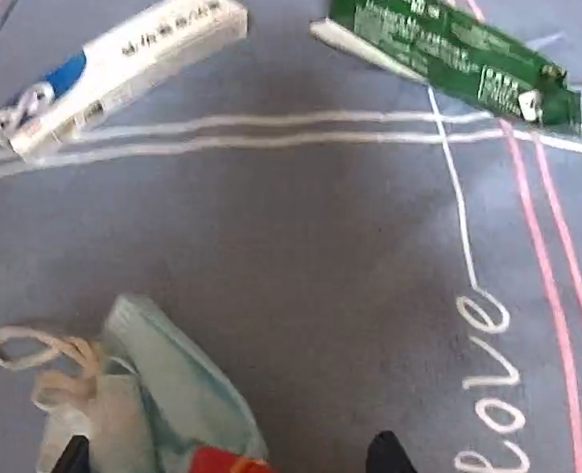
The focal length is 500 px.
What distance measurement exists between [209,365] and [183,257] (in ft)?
0.19

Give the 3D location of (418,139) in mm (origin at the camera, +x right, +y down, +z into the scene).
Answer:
(56, -43, 209)

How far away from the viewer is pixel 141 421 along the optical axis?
4.62 inches

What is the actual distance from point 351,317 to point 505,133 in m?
0.12

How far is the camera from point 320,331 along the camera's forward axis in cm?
16.3

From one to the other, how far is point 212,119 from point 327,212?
75 millimetres

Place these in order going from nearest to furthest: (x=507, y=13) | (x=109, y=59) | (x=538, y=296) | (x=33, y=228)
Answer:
1. (x=538, y=296)
2. (x=33, y=228)
3. (x=109, y=59)
4. (x=507, y=13)

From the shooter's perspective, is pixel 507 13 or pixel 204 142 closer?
pixel 204 142

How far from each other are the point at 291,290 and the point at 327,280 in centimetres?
1.3

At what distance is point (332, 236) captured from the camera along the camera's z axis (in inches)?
7.25

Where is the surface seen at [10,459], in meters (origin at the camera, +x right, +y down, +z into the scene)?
(-0.097, 0.075, 0.139)

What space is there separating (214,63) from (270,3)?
0.217ft

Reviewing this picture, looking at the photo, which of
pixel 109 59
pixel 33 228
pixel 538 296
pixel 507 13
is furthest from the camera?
pixel 507 13

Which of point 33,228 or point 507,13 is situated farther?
point 507,13

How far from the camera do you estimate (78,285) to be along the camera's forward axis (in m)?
0.18

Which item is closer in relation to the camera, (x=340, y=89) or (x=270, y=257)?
(x=270, y=257)

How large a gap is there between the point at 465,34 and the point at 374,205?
0.09 meters

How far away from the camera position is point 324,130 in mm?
215

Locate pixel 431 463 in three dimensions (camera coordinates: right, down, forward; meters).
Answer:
(0.045, 0.068, 0.137)

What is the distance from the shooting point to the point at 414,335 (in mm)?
161

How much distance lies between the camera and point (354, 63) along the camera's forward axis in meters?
0.24

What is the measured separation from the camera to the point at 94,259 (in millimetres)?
184

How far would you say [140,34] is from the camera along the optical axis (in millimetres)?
230
